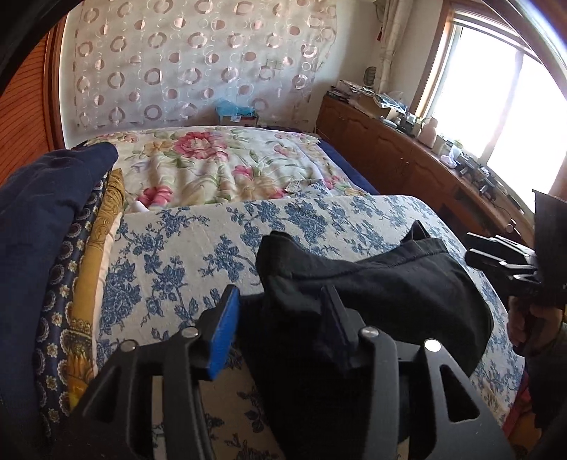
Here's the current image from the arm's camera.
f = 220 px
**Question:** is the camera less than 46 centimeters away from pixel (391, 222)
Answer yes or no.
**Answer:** Yes

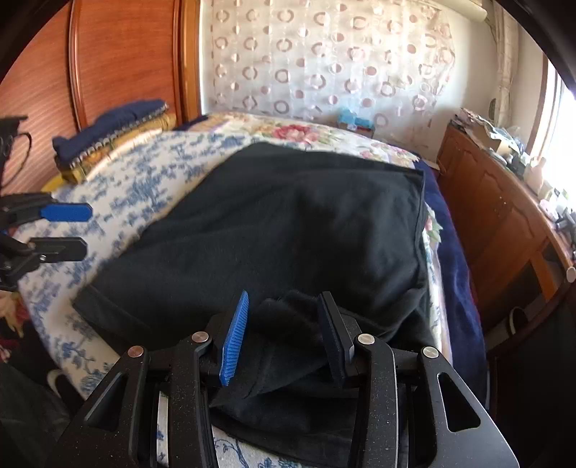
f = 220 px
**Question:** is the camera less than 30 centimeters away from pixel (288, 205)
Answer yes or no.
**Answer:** Yes

